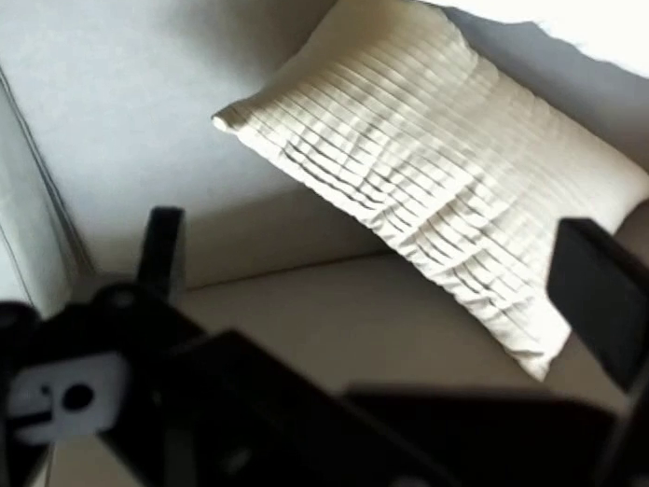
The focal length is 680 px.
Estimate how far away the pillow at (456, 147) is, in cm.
71.7
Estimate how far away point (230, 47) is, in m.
0.820
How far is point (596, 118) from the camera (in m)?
0.811
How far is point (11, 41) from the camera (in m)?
0.842
